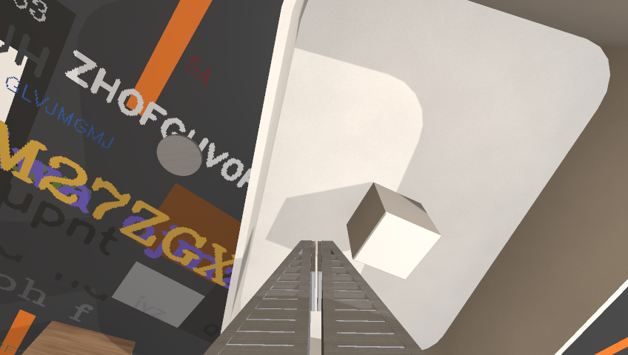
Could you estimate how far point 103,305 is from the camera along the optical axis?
17.6 cm

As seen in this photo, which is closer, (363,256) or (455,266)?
(363,256)

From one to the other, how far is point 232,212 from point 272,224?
0.068ft

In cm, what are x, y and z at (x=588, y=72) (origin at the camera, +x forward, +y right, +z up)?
(11.6, 10.7, 4.1)

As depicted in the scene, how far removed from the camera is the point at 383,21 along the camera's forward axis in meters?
0.108

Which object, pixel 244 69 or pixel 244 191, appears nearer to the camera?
pixel 244 69

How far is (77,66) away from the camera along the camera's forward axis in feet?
0.385

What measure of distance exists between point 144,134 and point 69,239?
3.07 inches

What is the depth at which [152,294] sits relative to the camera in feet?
0.564

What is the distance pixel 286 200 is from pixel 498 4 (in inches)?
4.31

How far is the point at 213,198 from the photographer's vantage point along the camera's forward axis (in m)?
0.144

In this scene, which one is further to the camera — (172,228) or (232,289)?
(172,228)

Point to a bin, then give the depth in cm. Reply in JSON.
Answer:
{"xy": [458, 146], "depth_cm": 12.9}

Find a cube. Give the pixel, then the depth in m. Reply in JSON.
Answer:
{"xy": [390, 231], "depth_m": 0.117}

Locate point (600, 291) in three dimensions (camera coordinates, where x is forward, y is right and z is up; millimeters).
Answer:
(106, 103, -41)

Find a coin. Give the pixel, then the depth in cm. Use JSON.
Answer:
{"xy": [179, 154], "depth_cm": 13.2}

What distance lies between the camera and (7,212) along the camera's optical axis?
14.7 cm

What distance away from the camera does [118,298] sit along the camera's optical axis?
173 mm

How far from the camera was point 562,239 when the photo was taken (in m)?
0.124

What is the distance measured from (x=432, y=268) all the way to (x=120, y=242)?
6.53 inches
